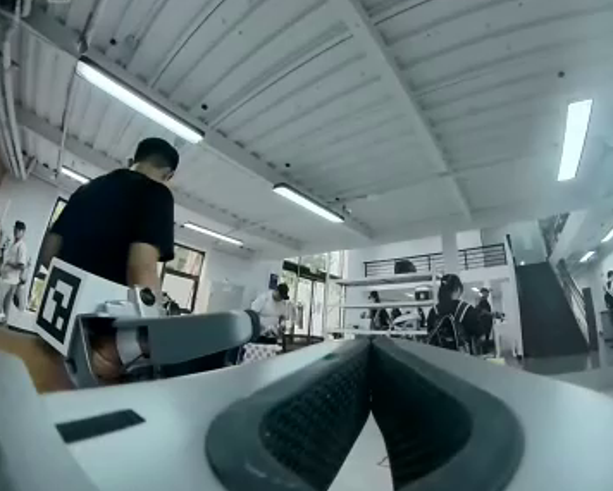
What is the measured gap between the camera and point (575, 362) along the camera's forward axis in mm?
2966

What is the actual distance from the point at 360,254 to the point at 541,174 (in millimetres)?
3292

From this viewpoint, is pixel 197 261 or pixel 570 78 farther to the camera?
pixel 197 261

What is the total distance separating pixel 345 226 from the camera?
170.07 inches

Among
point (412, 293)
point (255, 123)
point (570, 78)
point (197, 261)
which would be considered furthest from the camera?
point (197, 261)

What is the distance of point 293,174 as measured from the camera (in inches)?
133.04

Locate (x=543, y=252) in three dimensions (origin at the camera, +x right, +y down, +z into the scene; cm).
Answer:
(450.0, 29.4, 371.8)

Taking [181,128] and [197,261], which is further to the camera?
[197,261]

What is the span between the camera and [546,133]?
180.7cm

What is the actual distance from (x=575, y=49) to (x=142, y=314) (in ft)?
8.912

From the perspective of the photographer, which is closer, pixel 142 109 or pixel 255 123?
pixel 142 109

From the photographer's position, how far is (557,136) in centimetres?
179.0

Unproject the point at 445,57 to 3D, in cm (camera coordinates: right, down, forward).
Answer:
(99.8, -143.3, 146.0)

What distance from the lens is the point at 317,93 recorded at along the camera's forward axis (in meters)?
2.067

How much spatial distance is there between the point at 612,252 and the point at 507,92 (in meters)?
4.603

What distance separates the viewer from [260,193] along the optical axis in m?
3.929

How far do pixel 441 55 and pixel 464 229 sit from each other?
303.9 cm

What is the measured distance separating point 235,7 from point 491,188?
3.664 metres

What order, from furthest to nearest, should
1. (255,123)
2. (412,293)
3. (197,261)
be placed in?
(197,261) > (412,293) > (255,123)

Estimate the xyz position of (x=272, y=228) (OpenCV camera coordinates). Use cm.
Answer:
(-66.1, -32.9, 516.8)

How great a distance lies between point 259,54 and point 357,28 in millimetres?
862

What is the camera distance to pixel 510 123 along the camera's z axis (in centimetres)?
184.9

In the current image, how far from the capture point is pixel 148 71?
2.019 meters
